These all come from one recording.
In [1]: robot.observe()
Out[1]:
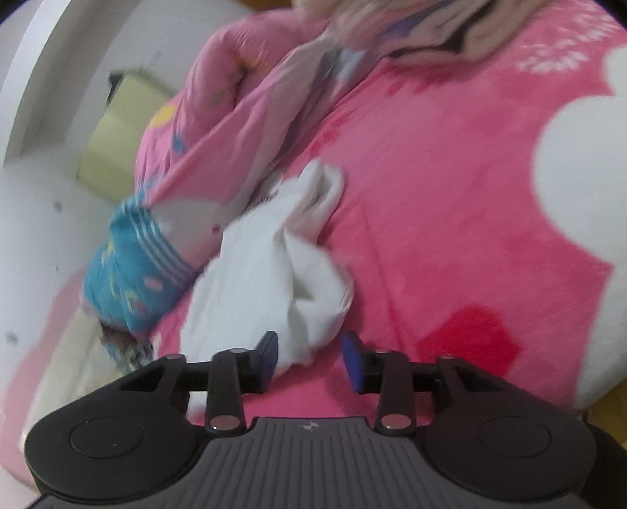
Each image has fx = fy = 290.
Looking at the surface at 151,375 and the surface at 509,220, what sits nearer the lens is the surface at 151,375.
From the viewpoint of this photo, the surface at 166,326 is 77.4 cm away.
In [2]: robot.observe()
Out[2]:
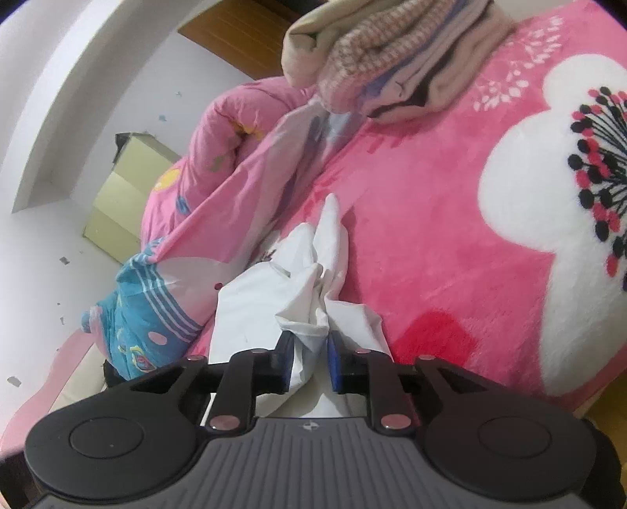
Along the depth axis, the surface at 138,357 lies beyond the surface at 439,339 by 67.1 cm.
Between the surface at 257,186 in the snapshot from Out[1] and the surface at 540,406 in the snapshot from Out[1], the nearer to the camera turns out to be the surface at 540,406 in the snapshot from Out[1].
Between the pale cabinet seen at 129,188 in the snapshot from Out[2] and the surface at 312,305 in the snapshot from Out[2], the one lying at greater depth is the pale cabinet seen at 129,188 in the snapshot from Out[2].
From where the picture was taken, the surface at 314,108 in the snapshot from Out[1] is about 50.7 cm away.
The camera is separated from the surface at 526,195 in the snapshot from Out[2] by 12.5 cm.
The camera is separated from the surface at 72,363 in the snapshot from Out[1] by 101.6 cm.
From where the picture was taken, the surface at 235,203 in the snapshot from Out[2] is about 55.3 cm away.
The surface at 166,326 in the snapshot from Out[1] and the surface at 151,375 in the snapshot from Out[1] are 80.4 cm apart.
